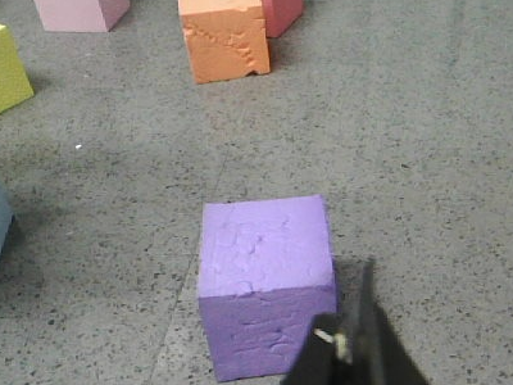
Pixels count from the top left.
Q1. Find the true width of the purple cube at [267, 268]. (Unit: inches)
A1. 2.3 inches.

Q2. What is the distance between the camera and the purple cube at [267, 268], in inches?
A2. 10.8 inches.

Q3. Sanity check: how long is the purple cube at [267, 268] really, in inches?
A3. 3.2 inches.

